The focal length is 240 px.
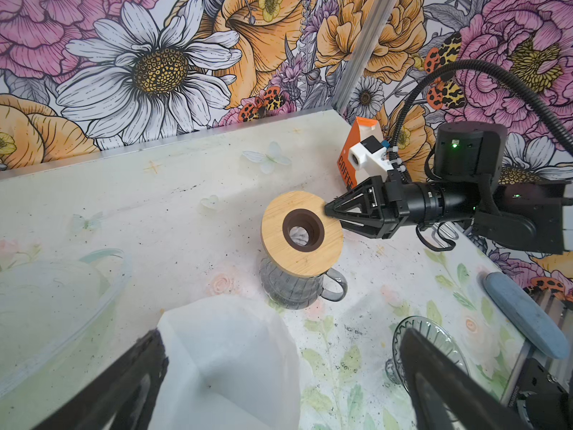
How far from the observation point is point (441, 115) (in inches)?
24.69

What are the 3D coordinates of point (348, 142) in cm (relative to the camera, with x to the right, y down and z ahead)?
(14.7, -16.3, 57.5)

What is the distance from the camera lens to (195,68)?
19.00 inches

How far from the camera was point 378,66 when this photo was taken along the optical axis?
0.708 meters

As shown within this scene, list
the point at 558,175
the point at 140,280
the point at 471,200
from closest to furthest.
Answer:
the point at 471,200 < the point at 140,280 < the point at 558,175

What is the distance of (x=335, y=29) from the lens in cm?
61.9

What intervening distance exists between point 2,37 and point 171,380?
0.461 metres

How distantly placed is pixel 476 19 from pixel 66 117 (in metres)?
0.835

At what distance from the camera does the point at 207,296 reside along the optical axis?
374 millimetres

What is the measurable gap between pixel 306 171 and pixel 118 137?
40.9 cm

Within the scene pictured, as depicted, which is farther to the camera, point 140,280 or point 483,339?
point 483,339

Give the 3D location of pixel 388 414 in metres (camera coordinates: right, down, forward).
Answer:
(0.145, 0.263, 0.354)

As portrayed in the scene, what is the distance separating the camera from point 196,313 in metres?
0.179

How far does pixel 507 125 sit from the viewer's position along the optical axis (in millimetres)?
537

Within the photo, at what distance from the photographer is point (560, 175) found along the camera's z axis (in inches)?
19.81

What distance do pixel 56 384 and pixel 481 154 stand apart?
1.822 ft

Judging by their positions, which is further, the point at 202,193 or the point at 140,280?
the point at 202,193

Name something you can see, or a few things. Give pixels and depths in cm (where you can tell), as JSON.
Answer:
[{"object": "white paper coffee filter", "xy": [231, 358], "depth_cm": 21.4}, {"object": "clear bowl", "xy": [34, 305]}]
